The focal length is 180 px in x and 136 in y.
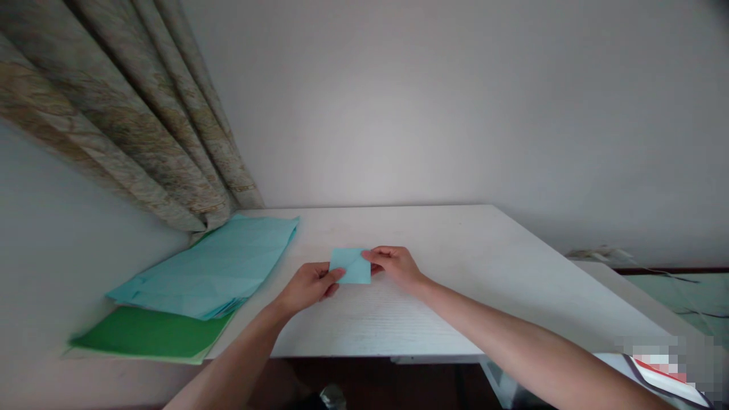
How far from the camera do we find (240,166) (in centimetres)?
48.5

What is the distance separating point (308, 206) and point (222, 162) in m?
0.327

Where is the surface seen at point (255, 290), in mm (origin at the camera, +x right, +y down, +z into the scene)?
(-194, 224, 329)

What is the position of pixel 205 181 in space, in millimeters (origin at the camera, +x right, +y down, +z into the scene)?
(-331, -50, 380)

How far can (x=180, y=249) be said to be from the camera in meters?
0.421

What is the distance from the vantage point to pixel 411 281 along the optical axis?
0.285m

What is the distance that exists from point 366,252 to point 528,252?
0.392 m

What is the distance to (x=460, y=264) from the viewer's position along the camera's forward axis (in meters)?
0.387

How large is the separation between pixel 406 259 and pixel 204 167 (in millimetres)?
477

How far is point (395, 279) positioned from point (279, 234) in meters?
0.321

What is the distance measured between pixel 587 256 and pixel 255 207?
5.316ft

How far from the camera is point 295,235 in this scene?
0.477m

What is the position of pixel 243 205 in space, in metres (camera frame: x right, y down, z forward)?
(-0.397, 0.025, 0.603)

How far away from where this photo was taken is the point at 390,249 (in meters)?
0.338

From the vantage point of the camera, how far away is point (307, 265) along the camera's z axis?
0.302 m

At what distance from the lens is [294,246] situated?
436 millimetres

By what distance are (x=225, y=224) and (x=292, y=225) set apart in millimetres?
197

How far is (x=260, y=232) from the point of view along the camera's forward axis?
474mm
